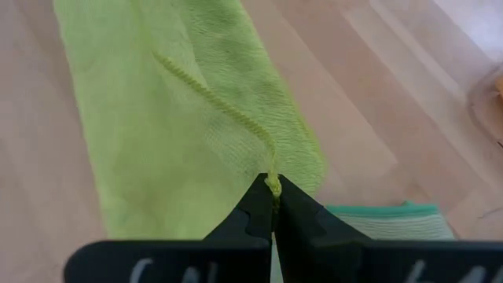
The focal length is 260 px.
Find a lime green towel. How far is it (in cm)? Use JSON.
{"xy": [178, 157], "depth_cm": 17.9}
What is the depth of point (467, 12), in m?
0.243
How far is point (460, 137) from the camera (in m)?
0.204
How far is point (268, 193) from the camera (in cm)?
8.3
